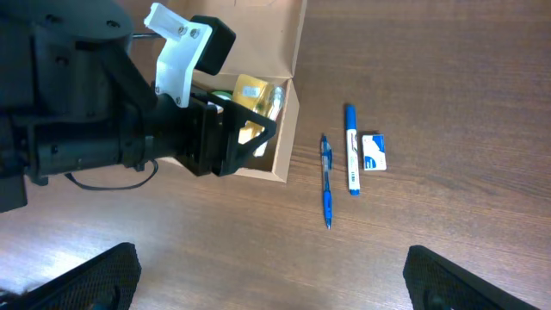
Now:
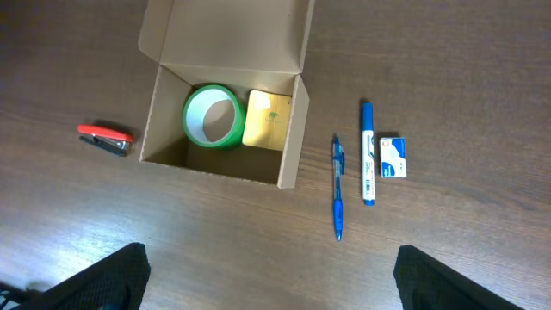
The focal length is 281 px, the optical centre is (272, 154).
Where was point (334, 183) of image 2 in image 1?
[323, 177]
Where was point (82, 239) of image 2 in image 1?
[81, 239]
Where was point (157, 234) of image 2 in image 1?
[157, 230]
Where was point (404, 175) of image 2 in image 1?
[384, 167]
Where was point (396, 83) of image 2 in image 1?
[374, 90]
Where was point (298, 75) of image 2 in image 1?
[290, 79]
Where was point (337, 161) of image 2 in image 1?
[325, 157]
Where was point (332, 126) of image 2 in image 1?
[320, 127]
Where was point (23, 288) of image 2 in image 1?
[18, 290]
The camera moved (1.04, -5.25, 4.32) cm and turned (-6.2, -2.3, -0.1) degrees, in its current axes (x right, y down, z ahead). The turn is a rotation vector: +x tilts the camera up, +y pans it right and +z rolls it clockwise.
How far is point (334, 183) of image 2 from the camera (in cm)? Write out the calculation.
In image 1: (323, 177)
Lens distortion: small
Corrected for the turn = (323, 177) rotated by (6.2, 2.3, 0.1) degrees = (335, 147)
Disparity in y = 147 - 183 = -36 px
Pixels from centre = 147 - 154 = -7 px
Depth = (focal length * move down - pixels from centre * move ahead) / disparity = (281 * (-5.25) - (-7) * 4.32) / (-36) = (-1475.25 - (-30.24)) / (-36) = -1445.01 / (-36) = 40.1 cm
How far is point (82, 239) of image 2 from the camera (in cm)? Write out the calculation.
In image 1: (81, 239)
Lens distortion: small
Corrected for the turn = (81, 239) rotated by (6.2, 2.3, 0.1) degrees = (102, 205)
Disparity in y = 205 - 239 = -34 px
Pixels from centre = 205 - 154 = 51 px
Depth = (focal length * move down - pixels from centre * move ahead) / disparity = (281 * (-5.25) - 51 * 4.32) / (-34) = (-1475.25 - 220.32) / (-34) = -1695.57 / (-34) = 49.9 cm
